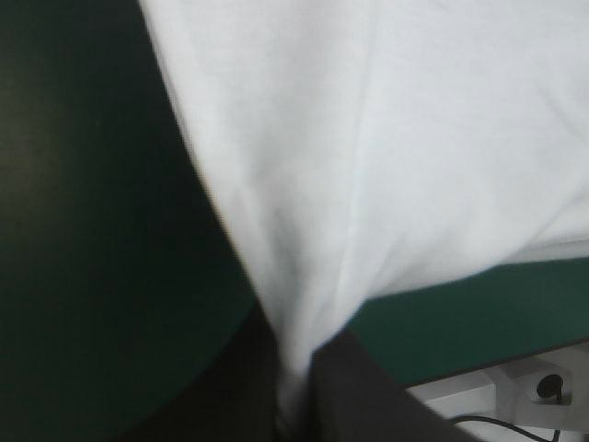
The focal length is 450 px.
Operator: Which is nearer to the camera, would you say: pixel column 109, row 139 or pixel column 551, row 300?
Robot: Comparing how far pixel column 109, row 139 and pixel column 551, row 300 are from the camera, the nearer is pixel column 109, row 139.
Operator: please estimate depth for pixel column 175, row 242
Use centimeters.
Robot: The distance from the camera to pixel column 175, row 242 is 15.5 cm.
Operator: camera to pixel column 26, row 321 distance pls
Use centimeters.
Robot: The depth of pixel column 26, row 321 is 15.4 cm.
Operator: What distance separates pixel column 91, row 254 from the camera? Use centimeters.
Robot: In this image, the depth of pixel column 91, row 254 is roughly 15.1 cm.
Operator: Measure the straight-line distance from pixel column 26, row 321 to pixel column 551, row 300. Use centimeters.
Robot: Pixel column 26, row 321 and pixel column 551, row 300 sit about 20.1 cm from each other.
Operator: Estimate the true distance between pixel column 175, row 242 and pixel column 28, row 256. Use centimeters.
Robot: Measured in 3D, the distance from pixel column 175, row 242 to pixel column 28, row 256 is 4.6 cm.
